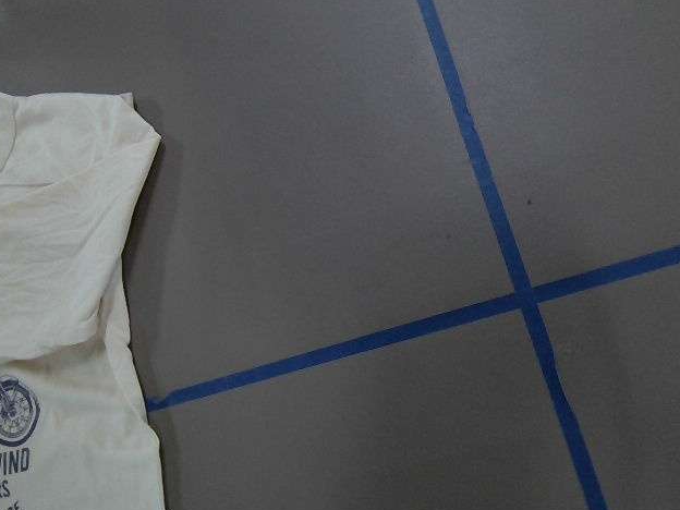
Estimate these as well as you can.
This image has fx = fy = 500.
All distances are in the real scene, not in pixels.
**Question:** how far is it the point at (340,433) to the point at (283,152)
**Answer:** My estimate is 7.9 inches.

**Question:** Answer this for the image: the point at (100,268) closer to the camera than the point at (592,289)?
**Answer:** No.

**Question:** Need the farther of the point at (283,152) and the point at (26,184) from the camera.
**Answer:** My answer is the point at (26,184).

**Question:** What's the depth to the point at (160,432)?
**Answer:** Estimated at 14.2 inches.

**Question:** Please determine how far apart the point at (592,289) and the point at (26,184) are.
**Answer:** Roughly 17.6 inches.

